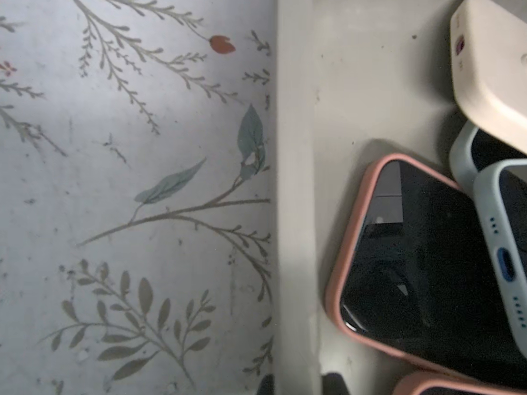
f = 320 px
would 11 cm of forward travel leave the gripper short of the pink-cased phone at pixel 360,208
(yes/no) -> no
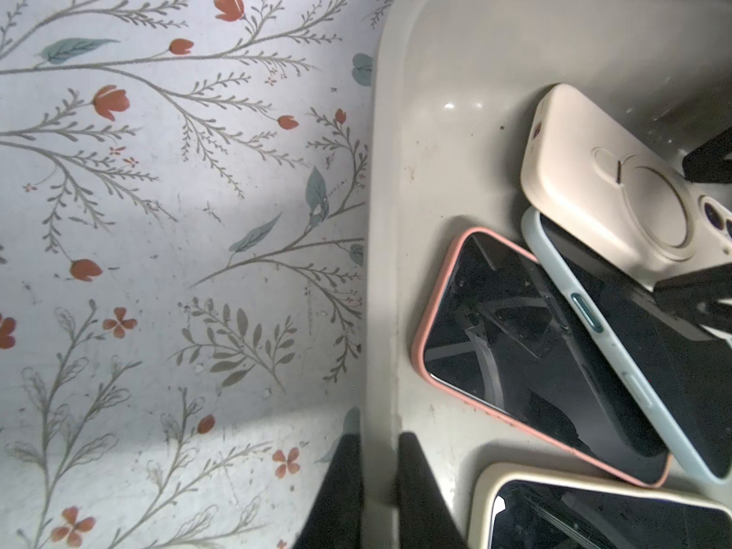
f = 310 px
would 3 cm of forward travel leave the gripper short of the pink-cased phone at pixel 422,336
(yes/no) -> yes
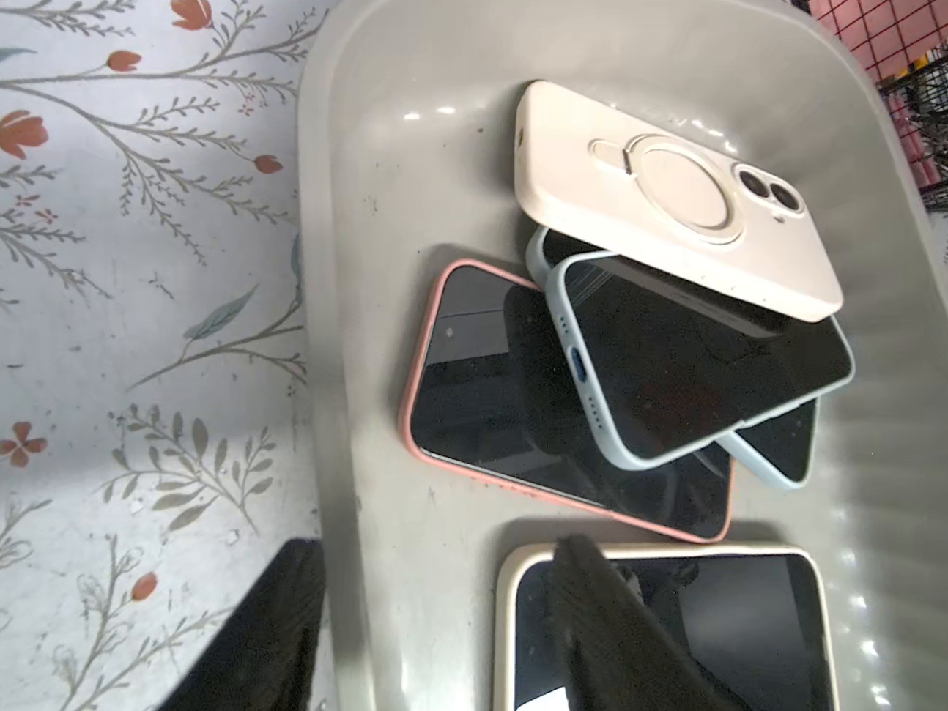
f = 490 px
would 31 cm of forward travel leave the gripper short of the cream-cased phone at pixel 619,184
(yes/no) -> no
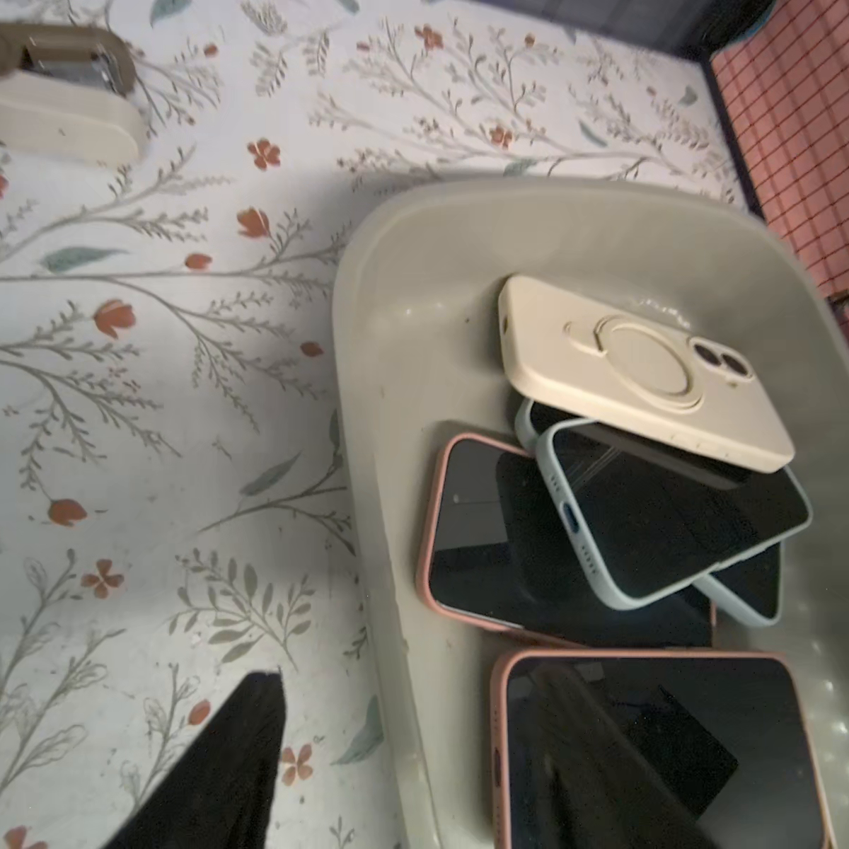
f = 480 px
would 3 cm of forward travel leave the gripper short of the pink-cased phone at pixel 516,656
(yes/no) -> yes
